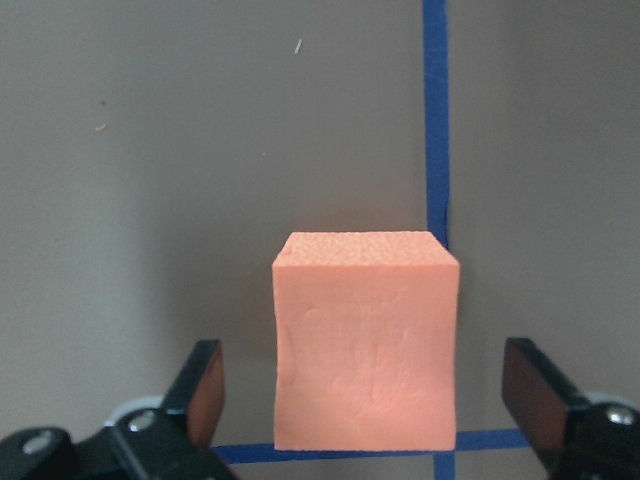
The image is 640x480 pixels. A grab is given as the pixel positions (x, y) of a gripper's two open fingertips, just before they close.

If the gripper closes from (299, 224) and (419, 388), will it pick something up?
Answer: No

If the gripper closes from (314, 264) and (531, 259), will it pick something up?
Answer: No

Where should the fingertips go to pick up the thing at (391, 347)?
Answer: [[257, 326], [467, 326]]

